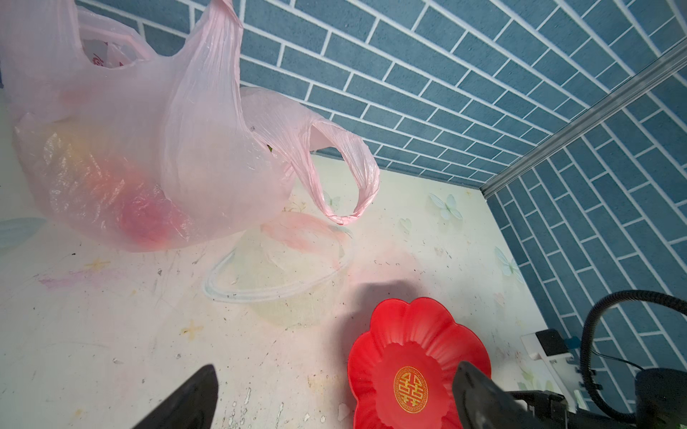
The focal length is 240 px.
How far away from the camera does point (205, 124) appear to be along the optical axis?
0.21 meters

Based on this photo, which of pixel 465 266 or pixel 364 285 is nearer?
pixel 364 285

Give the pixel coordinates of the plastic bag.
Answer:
[208,156]

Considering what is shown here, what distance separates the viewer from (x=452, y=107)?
21.46 inches

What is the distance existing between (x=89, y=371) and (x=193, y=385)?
293 millimetres

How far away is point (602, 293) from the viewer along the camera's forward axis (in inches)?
24.12

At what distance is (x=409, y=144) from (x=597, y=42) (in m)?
0.39

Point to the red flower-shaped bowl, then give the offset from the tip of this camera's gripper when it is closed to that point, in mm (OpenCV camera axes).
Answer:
[412, 335], offset (133, 108, 313)

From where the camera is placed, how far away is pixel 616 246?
1.956ft

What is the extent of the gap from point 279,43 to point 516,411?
0.47 metres

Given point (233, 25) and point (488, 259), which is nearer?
point (233, 25)

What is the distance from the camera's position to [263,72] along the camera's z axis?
0.41 m

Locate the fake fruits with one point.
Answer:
(147,220)

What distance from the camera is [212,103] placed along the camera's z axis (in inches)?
7.69

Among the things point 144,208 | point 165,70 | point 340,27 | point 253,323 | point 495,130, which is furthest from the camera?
point 495,130

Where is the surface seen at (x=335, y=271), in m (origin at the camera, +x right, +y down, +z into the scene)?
(0.001, 0.064, 0.439)

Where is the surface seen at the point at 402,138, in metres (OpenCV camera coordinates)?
(0.171, -0.225, 0.602)

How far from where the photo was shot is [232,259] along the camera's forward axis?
14.60 inches

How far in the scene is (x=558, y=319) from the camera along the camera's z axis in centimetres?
68.6

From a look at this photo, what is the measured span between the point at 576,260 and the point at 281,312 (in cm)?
80.5
